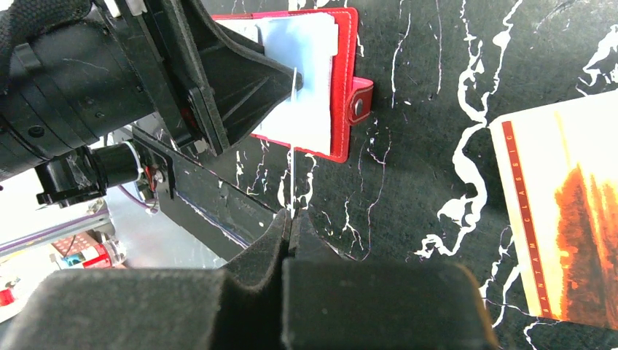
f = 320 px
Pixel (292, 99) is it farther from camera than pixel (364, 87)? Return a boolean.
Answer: true
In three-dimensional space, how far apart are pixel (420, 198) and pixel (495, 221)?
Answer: 1.8in
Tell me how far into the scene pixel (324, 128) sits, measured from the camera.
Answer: 9.0in
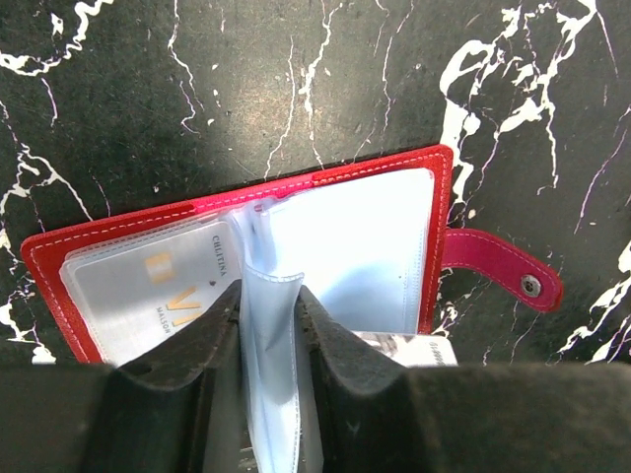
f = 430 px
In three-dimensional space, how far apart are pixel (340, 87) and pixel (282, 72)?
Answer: 0.8in
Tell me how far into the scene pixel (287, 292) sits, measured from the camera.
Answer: 5.1in
